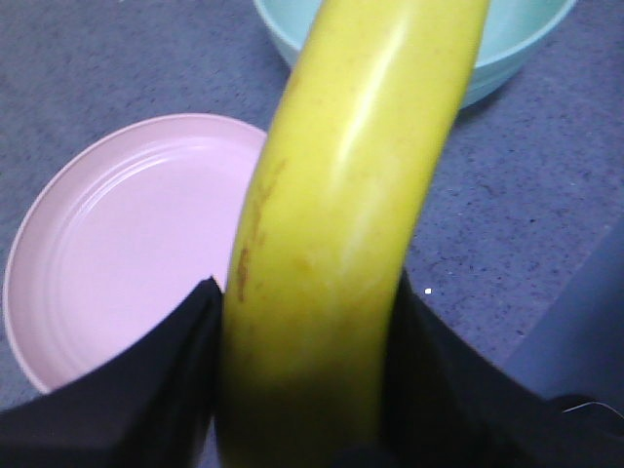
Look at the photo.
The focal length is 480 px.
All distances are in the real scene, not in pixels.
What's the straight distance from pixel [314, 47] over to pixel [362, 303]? ~2.0 inches
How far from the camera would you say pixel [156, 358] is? ~3.1 inches
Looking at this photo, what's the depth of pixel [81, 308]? ~12.1 inches
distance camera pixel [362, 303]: ~3.6 inches
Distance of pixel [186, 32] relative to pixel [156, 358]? ~15.5 inches
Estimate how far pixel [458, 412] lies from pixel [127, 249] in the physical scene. ~11.5 inches
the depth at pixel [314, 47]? ~3.8 inches
